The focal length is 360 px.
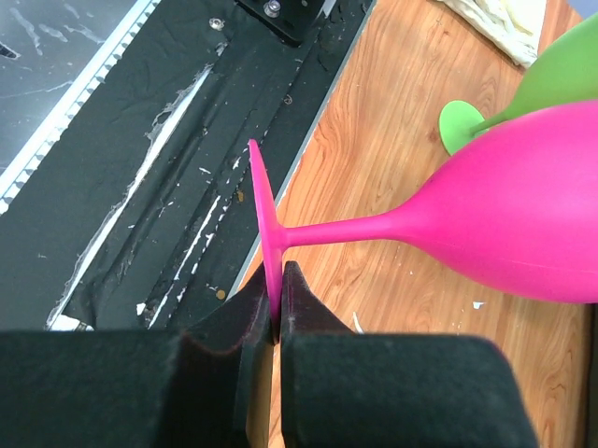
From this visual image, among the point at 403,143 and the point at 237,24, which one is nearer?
the point at 237,24

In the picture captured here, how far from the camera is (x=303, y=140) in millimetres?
318

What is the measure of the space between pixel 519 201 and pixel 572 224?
0.053ft

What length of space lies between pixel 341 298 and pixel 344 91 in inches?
7.24

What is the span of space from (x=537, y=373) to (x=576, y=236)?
1.132ft

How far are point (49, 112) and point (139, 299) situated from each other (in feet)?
0.435

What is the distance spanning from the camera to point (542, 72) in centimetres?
27.9

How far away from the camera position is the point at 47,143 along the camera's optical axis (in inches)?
8.90

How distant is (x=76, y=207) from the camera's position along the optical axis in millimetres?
226

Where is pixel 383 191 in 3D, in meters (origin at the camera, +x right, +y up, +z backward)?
(0.079, 0.027, -0.330)

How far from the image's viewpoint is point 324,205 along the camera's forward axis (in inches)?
11.93

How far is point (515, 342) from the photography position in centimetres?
36.8

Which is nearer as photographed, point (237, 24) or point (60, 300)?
point (60, 300)

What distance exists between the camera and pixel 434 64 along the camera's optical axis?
384 millimetres

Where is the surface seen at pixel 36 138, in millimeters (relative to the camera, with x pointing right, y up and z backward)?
(-162, 52, -224)

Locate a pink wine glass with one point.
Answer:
(523, 225)

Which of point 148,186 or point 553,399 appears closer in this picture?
point 148,186

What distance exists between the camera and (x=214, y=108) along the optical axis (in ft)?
0.909
